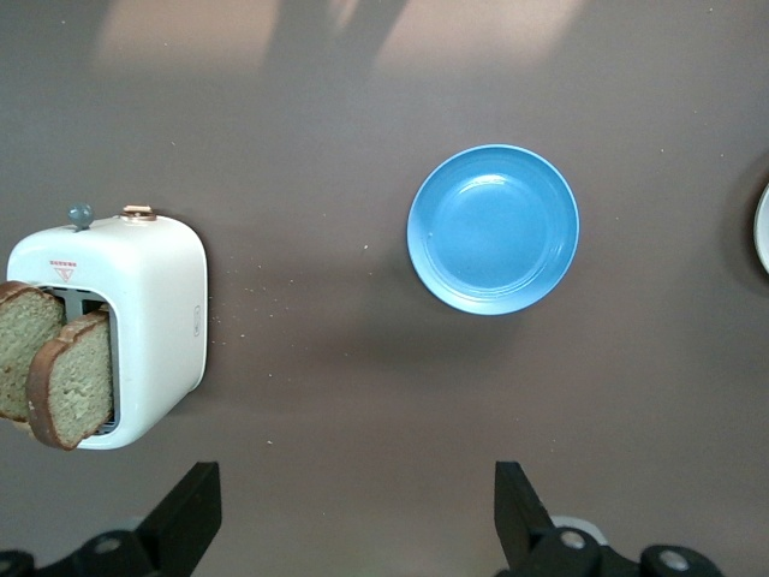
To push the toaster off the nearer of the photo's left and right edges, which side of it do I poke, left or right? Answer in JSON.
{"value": "right"}

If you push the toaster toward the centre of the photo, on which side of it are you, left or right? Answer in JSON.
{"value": "left"}

